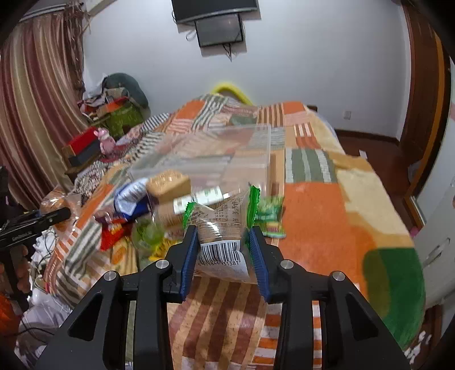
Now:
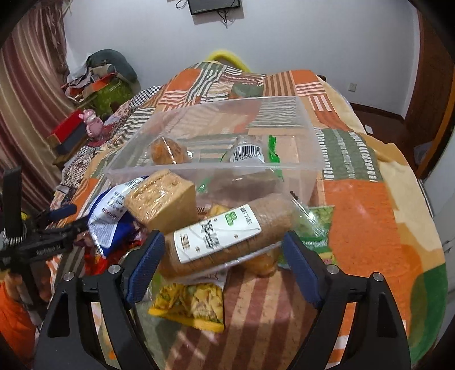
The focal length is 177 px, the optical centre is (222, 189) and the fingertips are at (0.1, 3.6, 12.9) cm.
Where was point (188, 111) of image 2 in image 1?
[192, 138]
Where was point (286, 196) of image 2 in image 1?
[245, 184]
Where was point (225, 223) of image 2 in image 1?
[203, 194]
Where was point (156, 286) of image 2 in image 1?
[159, 236]
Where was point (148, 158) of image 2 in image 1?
[161, 166]
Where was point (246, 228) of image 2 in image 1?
[215, 197]
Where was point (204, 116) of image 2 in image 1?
[204, 142]
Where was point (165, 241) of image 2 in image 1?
[168, 204]
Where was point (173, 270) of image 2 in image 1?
[170, 221]
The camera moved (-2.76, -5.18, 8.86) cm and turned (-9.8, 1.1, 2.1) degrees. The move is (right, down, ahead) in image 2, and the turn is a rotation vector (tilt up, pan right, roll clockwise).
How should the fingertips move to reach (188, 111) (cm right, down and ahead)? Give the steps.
In image 1: (192, 138)
Lens distortion: small
Without the rotation = (192, 138) rotated by (9.8, -1.1, -2.1) degrees = (184, 104)
Shift in y = 104 - 111 = -7 px, too small to triangulate
Depth by eye ≈ 27.6 cm
Right of the camera ≈ -5.8 cm
Down from the camera ≈ -13.1 cm
From the fingertips = (right, down, depth) - fingertips = (-5.8, -13.1, 27.6) - (0.1, 3.6, 12.9) = (-5.9, -16.7, 14.7) cm
Is that point where the fingertips would close? no
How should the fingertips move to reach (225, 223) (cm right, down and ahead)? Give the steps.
In image 1: (203, 194)
Lens distortion: small
Without the rotation = (203, 194) rotated by (9.8, -1.1, -2.1) degrees = (199, 164)
Shift in y = 164 - 223 = -59 px
Pixels from centre = 164 - 189 = -25 px
Depth = (focal length * move down - pixels from centre * move ahead) / shift = (177 * (-5.18) - (-25) * 8.86) / (-59) = (-916.86 - (-221.5)) / (-59) = -695.36 / (-59) = 11.8 cm
Right of the camera = (x - centre x) * depth / focal length = (225 - 222) * 11.8 / 177 = 0.2 cm
Down from the camera = (y - centre y) * depth / focal length = (223 - 189) * 11.8 / 177 = 2.3 cm
From the fingertips = (right, down, depth) - fingertips = (0.2, 2.3, 11.8) - (0.1, 3.6, 12.9) = (0.1, -1.3, -1.1) cm
Is that point where the fingertips would close? maybe
